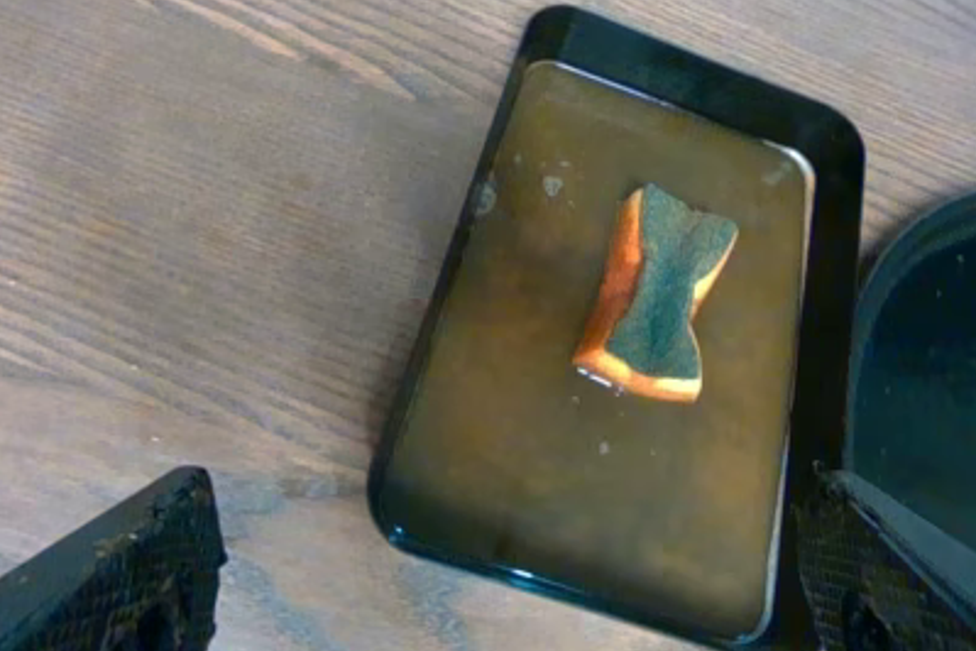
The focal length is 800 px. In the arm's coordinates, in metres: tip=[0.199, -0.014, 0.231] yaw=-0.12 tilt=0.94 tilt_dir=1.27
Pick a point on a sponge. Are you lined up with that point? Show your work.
Sponge: at (656, 294)
Where the gripper would land if lowered straight down: (355, 587)
Error right in the image ≈ 0.119 m
Error up in the image ≈ 0.121 m
Image right, in the arm's axes = (cos(yaw), sin(yaw)) = (cos(-0.12), sin(-0.12)) = (0.993, -0.120)
Image up, in the arm's axes = (-sin(yaw), cos(yaw)) = (0.120, 0.993)
Move = error right × image right + error up × image up = 0.119 × (0.993, -0.120) + 0.121 × (0.120, 0.993) = (0.133, 0.106) m
Target = tip + move = (0.199, -0.014) + (0.133, 0.106) = (0.332, 0.092) m
Length of the move = √(0.133² + 0.106²) = 0.170 m
Lined up (within 0.02 m)? 0.170 ≥ 0.02, so no
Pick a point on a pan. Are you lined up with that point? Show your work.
Pan: at (507, 451)
Where the gripper would land if lowered straight down: (355, 587)
Error right in the image ≈ 0.059 m
Error up in the image ≈ 0.054 m
Image right, in the arm's axes = (cos(yaw), sin(yaw)) = (cos(-0.12), sin(-0.12)) = (0.993, -0.120)
Image up, in the arm's axes = (-sin(yaw), cos(yaw)) = (0.120, 0.993)
Move = error right × image right + error up × image up = 0.059 × (0.993, -0.120) + 0.054 × (0.120, 0.993) = (0.065, 0.047) m
Target = tip + move = (0.199, -0.014) + (0.065, 0.047) = (0.264, 0.033) m
Length of the move = √(0.065² + 0.047²) = 0.080 m
Lined up (within 0.02 m)? 0.080 ≥ 0.02, so no
